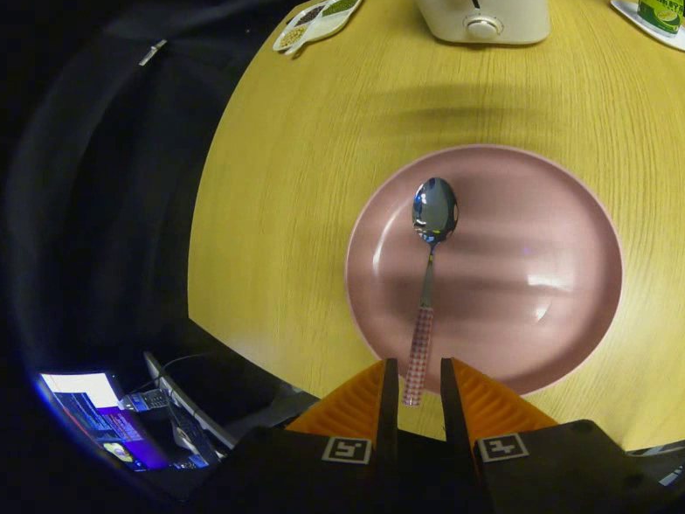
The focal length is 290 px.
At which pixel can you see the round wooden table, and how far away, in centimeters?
(290, 215), 32.4 centimeters

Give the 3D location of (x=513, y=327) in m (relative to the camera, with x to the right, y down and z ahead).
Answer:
(0.129, 0.065, 0.187)

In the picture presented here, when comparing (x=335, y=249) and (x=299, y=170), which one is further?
(x=299, y=170)

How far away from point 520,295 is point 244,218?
13.55 inches

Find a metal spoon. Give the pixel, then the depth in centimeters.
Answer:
(430, 259), 22.4 centimeters

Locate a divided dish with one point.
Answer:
(318, 21)

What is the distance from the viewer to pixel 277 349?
0.34 meters

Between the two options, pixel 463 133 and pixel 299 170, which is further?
pixel 299 170

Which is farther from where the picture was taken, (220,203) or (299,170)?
(220,203)

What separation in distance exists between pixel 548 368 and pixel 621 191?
0.565 feet

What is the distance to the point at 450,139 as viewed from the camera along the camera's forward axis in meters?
0.22

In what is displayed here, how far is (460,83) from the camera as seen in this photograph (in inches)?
8.38

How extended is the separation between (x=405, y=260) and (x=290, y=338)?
184mm

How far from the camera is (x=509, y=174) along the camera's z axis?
182 mm

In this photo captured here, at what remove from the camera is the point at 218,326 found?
0.42 meters

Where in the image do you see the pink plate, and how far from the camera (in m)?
[543, 276], 0.173 m

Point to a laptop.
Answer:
(107,425)

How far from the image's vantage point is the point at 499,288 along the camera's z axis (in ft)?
0.64

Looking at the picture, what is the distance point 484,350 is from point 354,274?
5.19 inches

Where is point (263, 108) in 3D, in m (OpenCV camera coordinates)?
(-0.139, -0.254, 0.377)

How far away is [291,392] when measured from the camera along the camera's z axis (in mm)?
1199

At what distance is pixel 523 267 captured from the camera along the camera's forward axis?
18.2 cm
